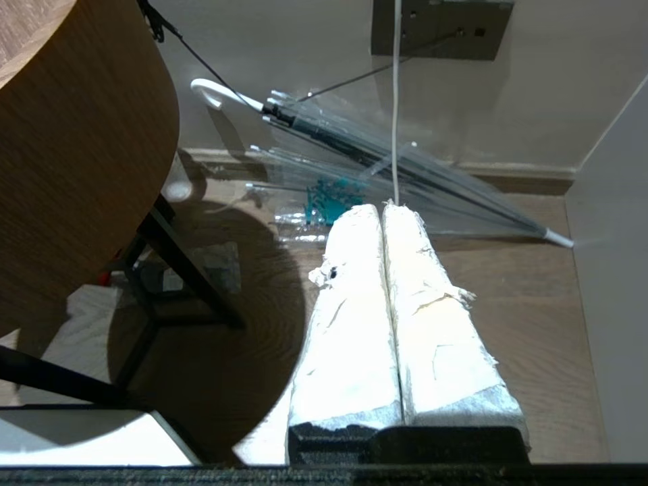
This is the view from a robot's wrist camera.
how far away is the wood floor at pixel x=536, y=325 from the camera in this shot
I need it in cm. Looks like 76.3 cm.
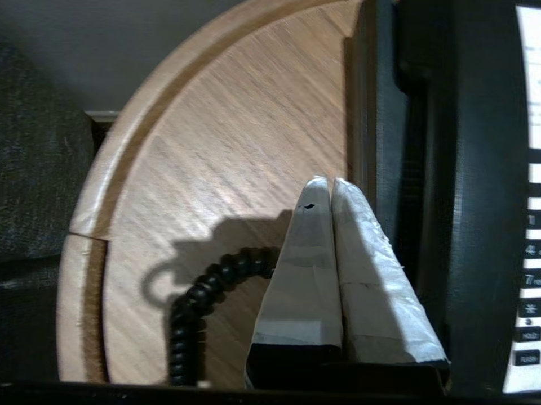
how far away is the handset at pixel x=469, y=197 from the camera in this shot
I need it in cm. Looks like 12.8 cm.
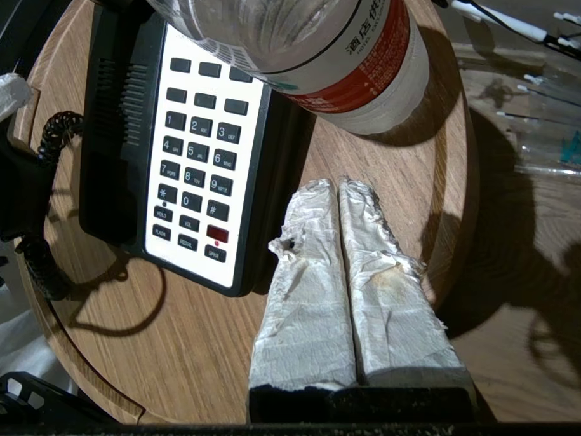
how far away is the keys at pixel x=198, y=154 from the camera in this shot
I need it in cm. Looks like 24.5 cm.
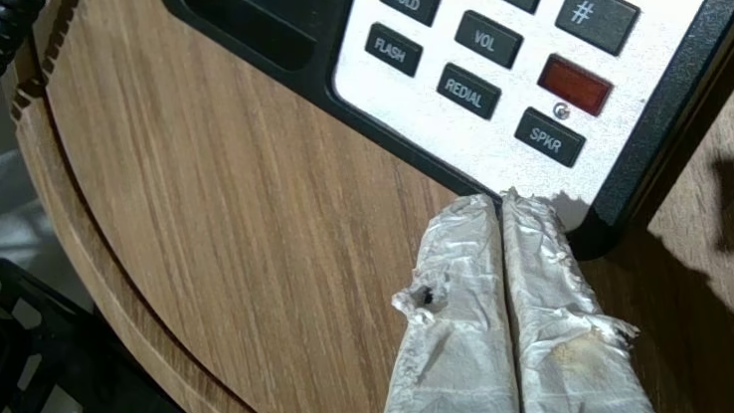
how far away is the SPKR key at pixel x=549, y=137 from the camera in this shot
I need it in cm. Looks like 14.0 cm.
